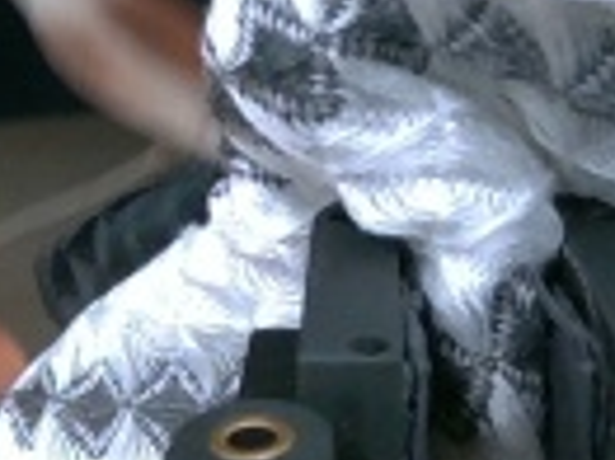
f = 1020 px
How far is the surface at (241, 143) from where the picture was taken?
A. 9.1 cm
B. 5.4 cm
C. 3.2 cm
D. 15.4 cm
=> A
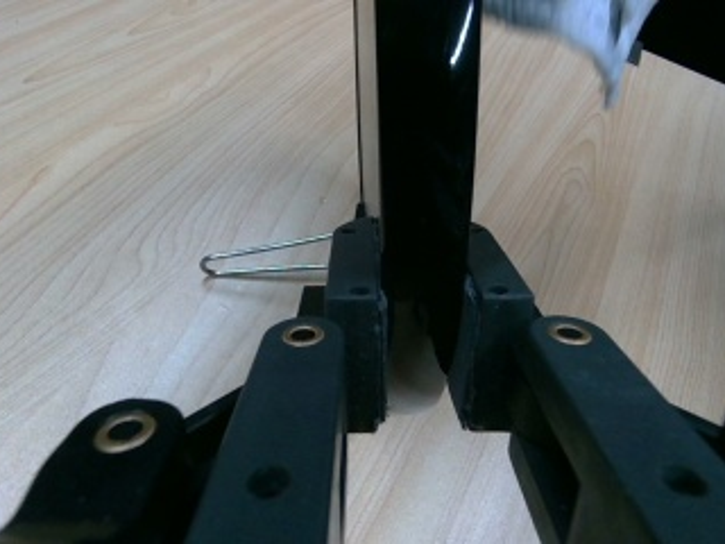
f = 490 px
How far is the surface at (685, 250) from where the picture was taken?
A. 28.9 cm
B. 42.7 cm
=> A
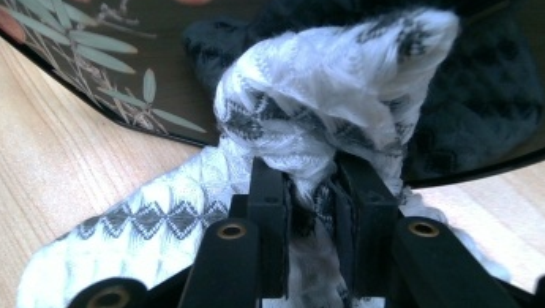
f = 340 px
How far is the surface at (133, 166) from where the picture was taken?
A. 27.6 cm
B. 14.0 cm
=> B
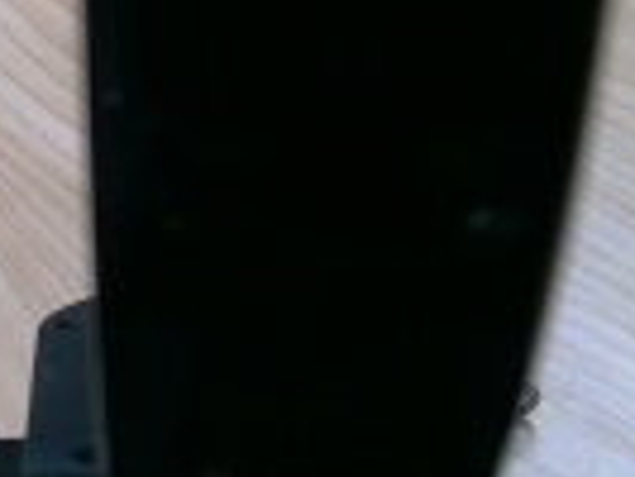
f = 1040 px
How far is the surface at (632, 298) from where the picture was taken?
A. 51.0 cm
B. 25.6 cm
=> B
